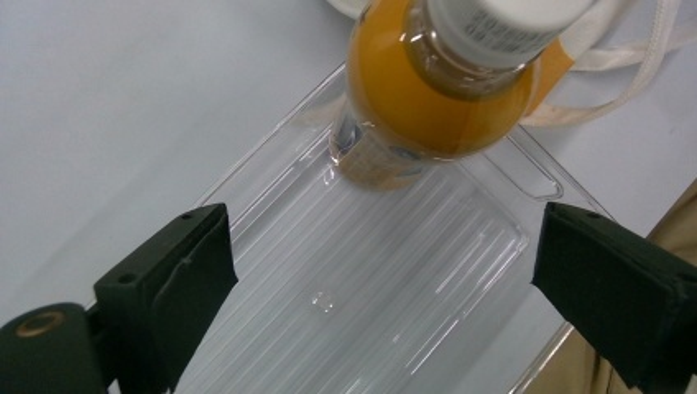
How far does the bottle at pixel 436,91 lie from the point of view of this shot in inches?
Roughly 3.6 inches.

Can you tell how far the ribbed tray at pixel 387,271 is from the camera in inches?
Roughly 9.0 inches.

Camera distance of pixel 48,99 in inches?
Roughly 8.5 inches.

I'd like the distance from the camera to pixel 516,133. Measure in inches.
Roughly 9.7 inches.

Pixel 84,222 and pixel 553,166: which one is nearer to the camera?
Pixel 84,222.

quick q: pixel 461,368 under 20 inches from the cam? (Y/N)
Y.

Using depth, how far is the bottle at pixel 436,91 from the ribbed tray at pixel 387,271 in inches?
Roughly 6.1 inches.

